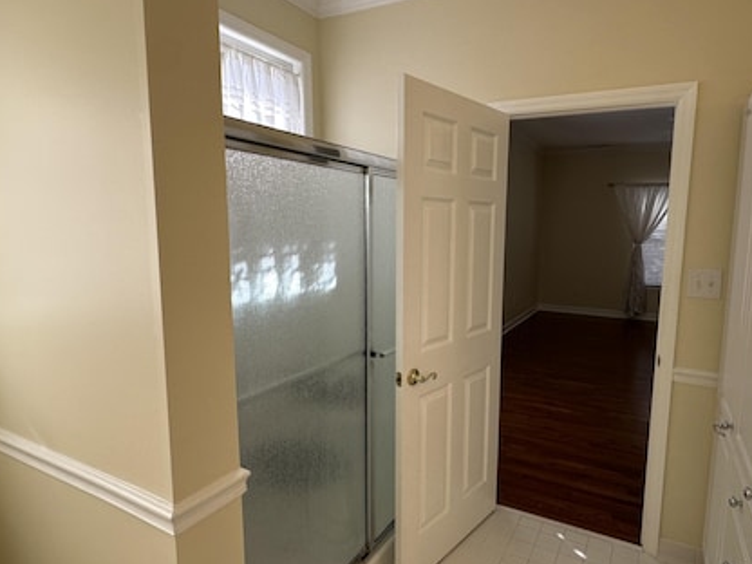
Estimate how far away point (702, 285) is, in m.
1.874
